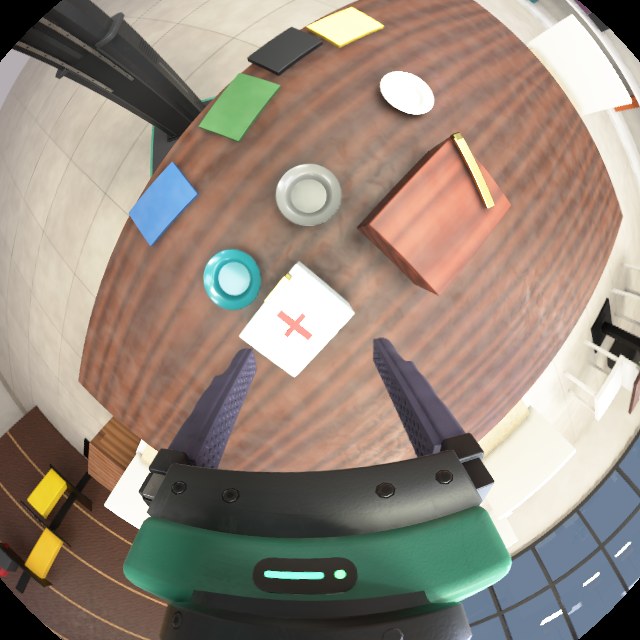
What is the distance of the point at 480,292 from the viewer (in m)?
0.41

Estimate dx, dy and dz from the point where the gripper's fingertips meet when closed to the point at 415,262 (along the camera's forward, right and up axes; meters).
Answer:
(0.134, 0.129, 0.099)

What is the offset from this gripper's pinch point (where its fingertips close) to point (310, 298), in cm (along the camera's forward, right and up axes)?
(18.1, -0.9, 5.4)

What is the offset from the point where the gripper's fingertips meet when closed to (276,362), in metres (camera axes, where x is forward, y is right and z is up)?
(0.210, -0.063, -0.042)

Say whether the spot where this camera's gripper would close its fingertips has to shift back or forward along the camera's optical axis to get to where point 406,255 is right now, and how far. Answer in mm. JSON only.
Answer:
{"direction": "forward", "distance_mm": 131}

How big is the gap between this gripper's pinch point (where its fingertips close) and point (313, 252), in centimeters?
25.5

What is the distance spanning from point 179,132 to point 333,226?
34.86 inches

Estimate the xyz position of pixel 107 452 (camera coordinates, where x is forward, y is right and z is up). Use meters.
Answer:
(0.811, -1.097, -0.684)

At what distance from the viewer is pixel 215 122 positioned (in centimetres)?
29.7

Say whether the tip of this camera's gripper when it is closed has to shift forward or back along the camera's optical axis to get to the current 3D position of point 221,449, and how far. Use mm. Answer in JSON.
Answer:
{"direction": "back", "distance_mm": 75}

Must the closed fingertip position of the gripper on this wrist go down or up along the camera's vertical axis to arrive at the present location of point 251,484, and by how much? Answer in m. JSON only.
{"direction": "down", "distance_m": 0.017}

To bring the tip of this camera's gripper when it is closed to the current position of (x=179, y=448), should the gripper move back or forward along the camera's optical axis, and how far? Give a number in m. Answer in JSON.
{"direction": "back", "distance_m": 0.094}

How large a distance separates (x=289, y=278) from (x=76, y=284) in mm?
1800

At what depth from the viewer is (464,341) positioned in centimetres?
44.3

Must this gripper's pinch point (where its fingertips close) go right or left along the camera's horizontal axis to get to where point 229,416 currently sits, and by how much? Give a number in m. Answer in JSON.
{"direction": "left", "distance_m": 0.039}

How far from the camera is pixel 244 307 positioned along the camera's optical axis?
0.39 m

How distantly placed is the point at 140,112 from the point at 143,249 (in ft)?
1.96

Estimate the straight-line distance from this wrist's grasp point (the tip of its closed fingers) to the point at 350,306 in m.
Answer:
0.23

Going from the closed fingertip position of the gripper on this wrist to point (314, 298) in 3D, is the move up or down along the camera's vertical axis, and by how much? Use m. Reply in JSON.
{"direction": "up", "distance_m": 0.054}

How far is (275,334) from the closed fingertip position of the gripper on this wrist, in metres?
0.20
